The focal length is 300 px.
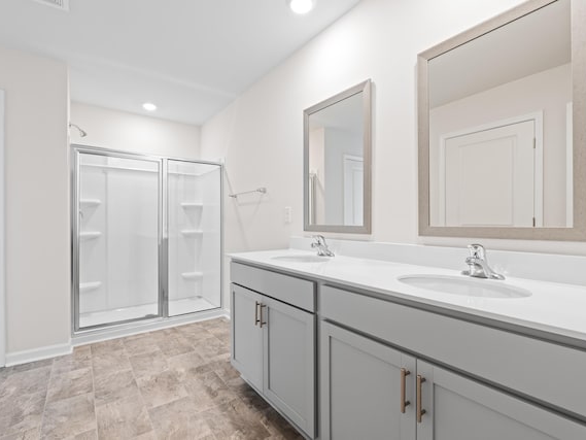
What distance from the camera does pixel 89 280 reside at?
2983 mm

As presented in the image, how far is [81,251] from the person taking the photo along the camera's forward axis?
2.95 m

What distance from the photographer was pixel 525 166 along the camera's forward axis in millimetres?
1168

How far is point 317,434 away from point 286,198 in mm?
1587

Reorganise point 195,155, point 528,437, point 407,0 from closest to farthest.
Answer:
point 528,437, point 407,0, point 195,155

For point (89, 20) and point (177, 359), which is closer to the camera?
point (89, 20)

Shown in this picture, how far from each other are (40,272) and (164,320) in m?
1.16

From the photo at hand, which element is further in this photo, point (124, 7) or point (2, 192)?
point (2, 192)

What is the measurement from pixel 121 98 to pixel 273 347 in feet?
9.97

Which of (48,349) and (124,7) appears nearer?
(124,7)

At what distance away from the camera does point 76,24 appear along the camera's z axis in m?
1.94

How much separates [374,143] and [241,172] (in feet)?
5.46

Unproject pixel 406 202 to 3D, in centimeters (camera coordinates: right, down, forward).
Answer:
(59, -9, 157)

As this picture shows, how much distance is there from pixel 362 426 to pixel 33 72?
317cm

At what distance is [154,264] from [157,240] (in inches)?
11.2

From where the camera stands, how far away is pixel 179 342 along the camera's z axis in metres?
2.59

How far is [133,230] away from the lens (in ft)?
10.6

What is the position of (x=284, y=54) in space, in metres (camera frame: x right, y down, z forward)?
(-0.07, -1.31, 2.35)

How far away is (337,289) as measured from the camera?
121 cm

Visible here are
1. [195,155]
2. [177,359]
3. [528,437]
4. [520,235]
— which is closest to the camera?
[528,437]

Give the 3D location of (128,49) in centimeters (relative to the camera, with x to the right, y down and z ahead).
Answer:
(-126, -130, 224)

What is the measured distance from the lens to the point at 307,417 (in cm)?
131

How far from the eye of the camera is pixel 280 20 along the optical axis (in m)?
1.96
